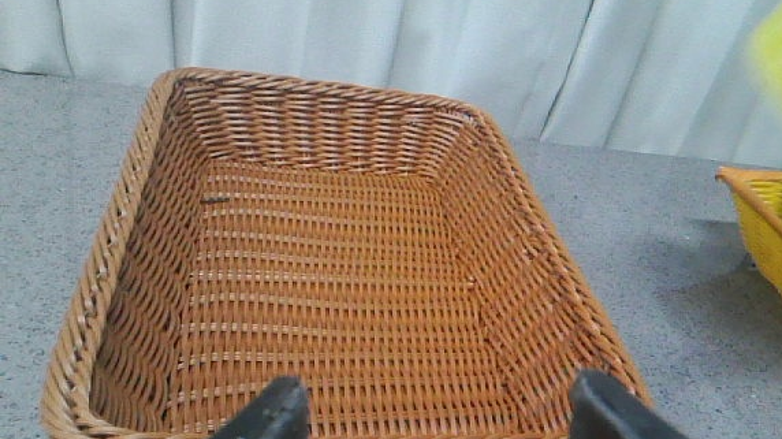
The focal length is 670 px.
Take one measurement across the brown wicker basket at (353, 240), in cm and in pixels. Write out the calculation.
True size: about 24.3 cm
Edges: (85, 267), (591, 294)
Size in the image = sqrt((591 - 85)^2 + (294 - 267)^2) = 507 px
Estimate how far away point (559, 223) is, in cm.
55.7
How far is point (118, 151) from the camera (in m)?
0.487
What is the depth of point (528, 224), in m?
0.415
